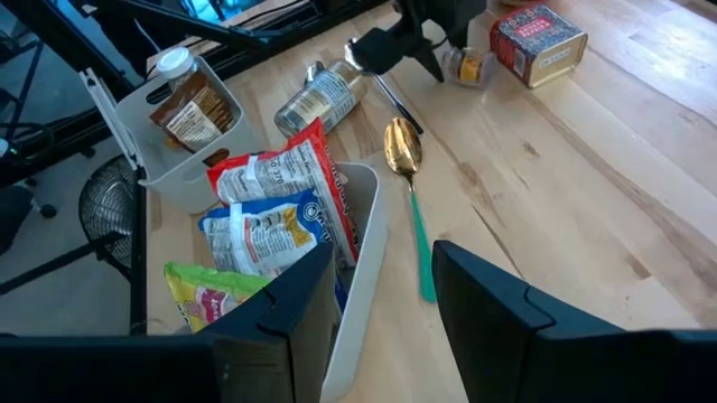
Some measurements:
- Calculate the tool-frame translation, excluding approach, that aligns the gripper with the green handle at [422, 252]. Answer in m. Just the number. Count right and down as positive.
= (0.052, 0.114)
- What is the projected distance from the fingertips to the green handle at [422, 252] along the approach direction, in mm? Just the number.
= 212
